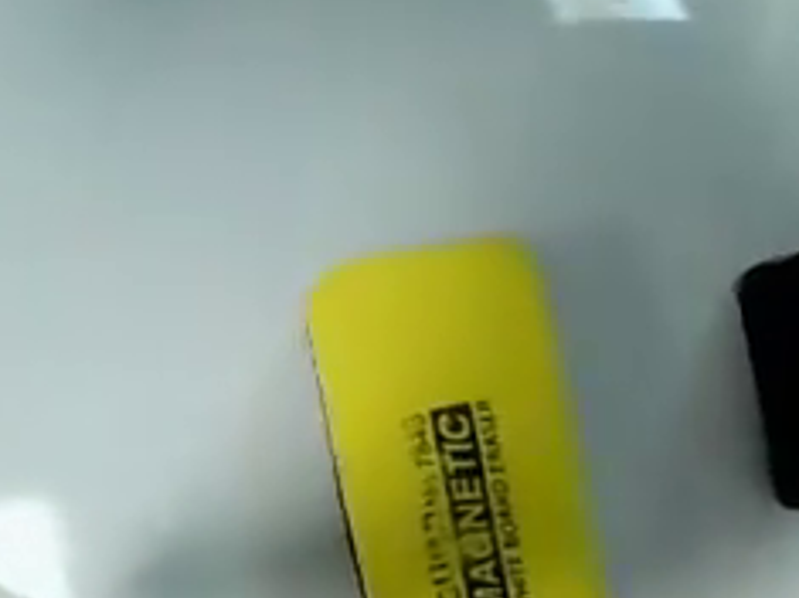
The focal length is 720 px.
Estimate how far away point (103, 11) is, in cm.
16.2
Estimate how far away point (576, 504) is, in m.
0.15
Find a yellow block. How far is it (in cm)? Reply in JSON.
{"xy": [450, 412], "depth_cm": 14.3}
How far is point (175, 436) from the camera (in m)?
0.16
